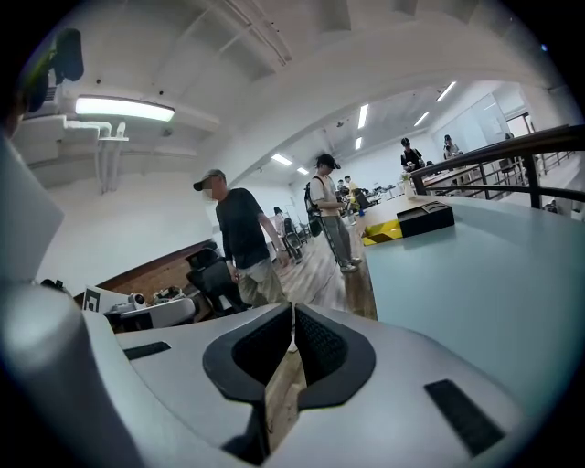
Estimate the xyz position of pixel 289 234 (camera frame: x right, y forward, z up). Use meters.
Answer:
(-0.086, 3.514, 0.026)

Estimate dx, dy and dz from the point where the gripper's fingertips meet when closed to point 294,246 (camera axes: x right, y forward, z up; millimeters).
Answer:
(62, 3434, -228)

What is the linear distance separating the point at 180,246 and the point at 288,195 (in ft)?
14.997

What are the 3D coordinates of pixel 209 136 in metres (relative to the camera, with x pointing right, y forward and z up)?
(-1.649, 2.152, 1.971)

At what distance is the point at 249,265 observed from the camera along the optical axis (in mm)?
1092

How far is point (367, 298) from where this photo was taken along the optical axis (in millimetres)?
1247

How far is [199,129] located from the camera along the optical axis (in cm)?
192.2

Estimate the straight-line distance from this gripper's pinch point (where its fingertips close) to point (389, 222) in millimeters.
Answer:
843

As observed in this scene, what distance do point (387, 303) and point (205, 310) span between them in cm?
275.8

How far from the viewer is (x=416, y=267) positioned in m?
0.330

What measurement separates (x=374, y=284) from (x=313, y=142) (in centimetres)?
530.8

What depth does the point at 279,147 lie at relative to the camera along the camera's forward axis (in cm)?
187.4

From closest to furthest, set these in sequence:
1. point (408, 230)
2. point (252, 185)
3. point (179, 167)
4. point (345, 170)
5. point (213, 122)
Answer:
point (408, 230), point (213, 122), point (179, 167), point (252, 185), point (345, 170)

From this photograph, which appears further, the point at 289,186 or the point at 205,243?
the point at 289,186

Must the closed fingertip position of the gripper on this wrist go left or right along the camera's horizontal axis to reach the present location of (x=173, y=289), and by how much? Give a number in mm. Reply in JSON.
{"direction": "left", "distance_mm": 1618}

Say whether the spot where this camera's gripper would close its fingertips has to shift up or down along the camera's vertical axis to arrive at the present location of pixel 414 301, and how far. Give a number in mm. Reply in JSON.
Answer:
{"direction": "down", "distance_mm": 96}

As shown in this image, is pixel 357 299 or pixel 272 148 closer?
pixel 357 299

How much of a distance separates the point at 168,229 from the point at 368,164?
7.068m

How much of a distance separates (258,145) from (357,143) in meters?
4.501

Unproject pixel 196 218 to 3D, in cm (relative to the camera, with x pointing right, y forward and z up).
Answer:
(-194.9, 244.3, 33.6)

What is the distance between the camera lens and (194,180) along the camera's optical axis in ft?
8.570

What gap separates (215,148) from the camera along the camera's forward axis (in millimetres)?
2191

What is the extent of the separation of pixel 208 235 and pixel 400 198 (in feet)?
10.871

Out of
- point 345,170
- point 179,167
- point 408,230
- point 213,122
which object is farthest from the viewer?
point 345,170

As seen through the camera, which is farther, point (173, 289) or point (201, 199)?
point (201, 199)

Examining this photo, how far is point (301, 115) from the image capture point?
5.120ft

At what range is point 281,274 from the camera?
3.023 metres
